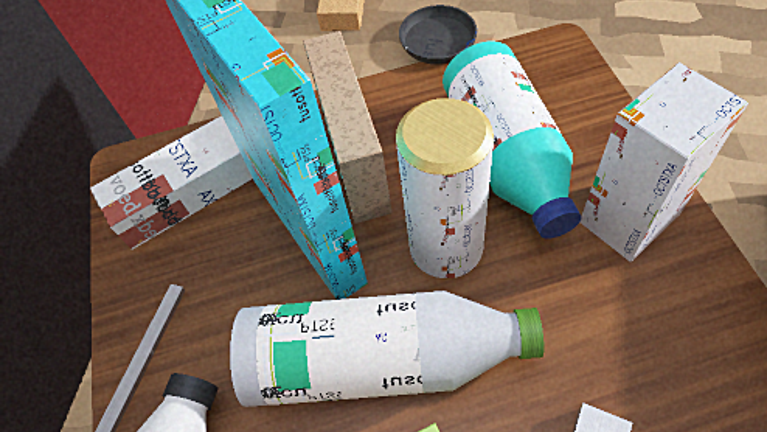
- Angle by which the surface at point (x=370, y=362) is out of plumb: 52 degrees
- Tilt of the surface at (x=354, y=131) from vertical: 90 degrees
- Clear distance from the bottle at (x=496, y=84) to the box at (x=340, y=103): 7.0 centimetres
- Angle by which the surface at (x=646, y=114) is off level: 0 degrees
